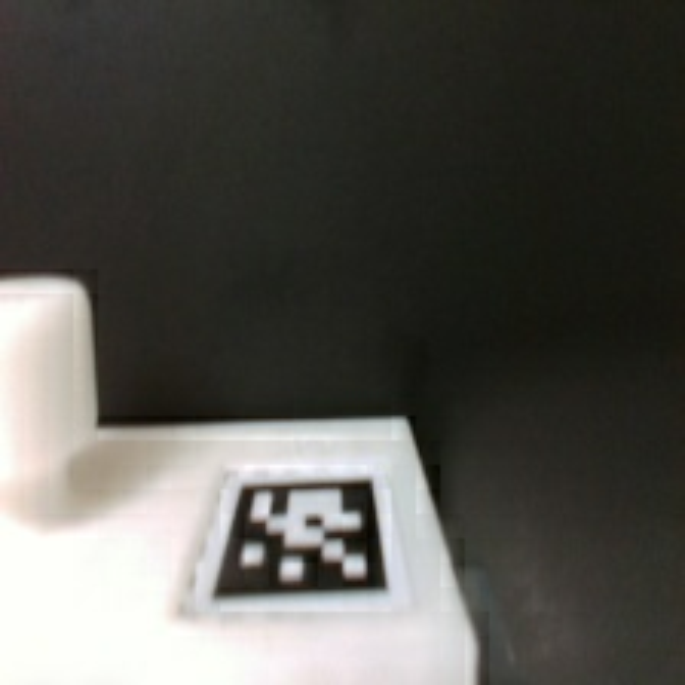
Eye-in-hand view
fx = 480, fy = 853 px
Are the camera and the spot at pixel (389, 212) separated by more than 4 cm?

yes

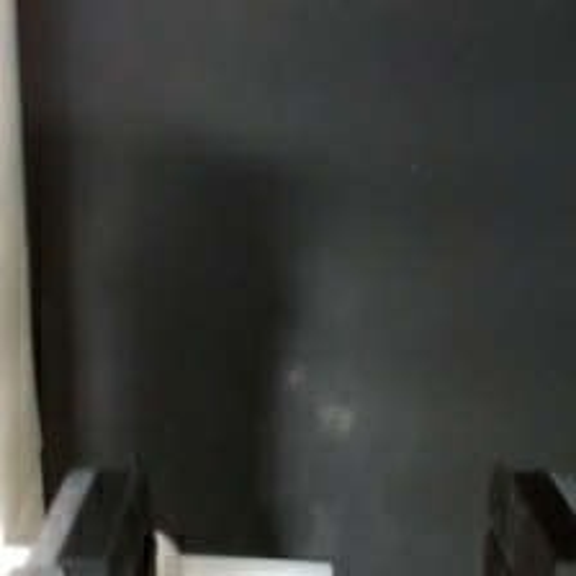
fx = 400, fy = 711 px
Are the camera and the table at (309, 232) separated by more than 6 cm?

yes

